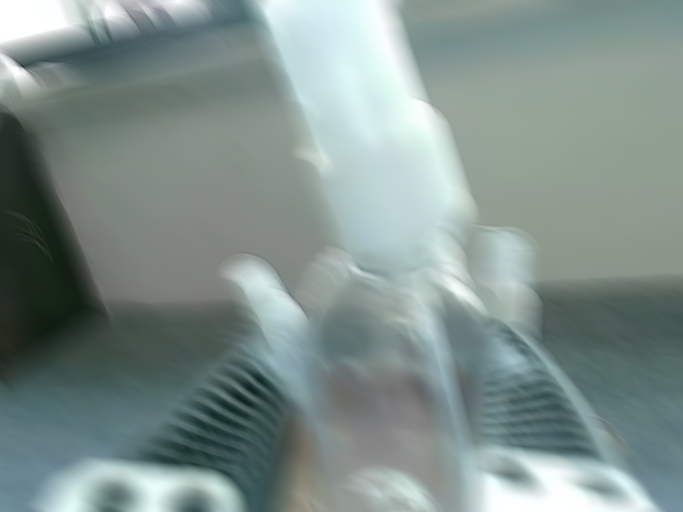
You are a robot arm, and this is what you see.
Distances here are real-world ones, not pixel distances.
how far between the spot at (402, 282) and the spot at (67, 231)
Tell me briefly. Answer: Roughly 22.5 inches in a straight line.
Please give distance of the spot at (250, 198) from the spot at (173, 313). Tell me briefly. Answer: Around 7.0 inches, point to point.
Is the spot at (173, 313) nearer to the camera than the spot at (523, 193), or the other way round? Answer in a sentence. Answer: The spot at (523, 193) is nearer.
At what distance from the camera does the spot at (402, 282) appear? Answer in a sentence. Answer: I'd say 3.8 inches.
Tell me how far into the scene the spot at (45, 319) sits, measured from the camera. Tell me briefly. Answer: Depth: 21.3 inches.
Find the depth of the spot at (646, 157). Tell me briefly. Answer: 15.0 inches from the camera.
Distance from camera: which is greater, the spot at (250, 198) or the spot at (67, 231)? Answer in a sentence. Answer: The spot at (67, 231) is farther.
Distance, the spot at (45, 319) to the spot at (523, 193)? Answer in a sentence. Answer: That's roughly 20.1 inches.
